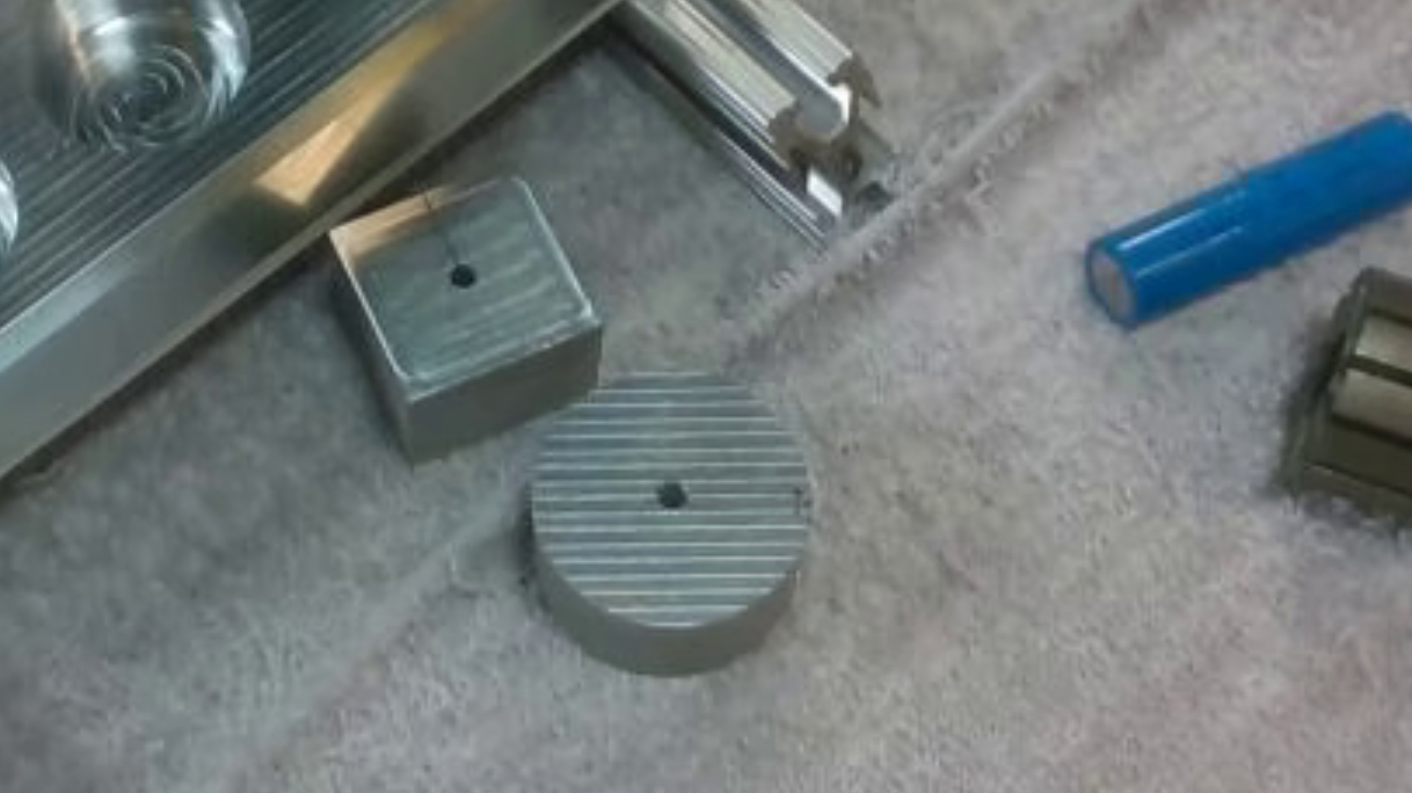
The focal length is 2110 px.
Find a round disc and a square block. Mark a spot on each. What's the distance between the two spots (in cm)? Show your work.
Round disc: pixel (669, 516), depth ≈ 37.2 cm
Square block: pixel (453, 311), depth ≈ 39.0 cm
Difference across the image ≈ 5.3 cm
Depth difference = 39.0 - 37.2 = 1.8 cm
Total distance = √(difference across the image² + depth difference²) = √(5.3² + 1.8²) = 5.6 cm
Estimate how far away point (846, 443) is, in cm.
40.6
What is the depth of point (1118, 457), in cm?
40.0
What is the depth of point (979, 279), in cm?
41.8
